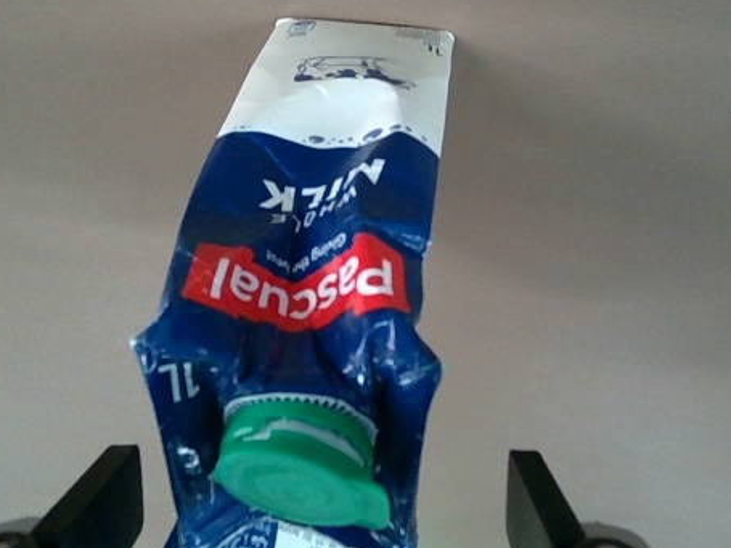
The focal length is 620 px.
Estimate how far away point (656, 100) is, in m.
0.26
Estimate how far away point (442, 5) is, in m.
0.25
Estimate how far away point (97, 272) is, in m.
0.36
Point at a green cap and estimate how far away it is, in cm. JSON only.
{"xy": [298, 457], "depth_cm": 11.0}
